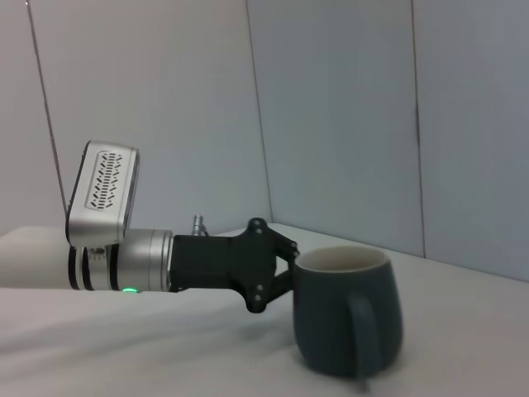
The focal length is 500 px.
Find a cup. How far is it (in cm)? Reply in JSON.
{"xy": [347, 310], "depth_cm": 38.7}
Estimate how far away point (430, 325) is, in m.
0.482
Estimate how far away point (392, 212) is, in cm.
72.0
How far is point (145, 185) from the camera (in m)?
0.888
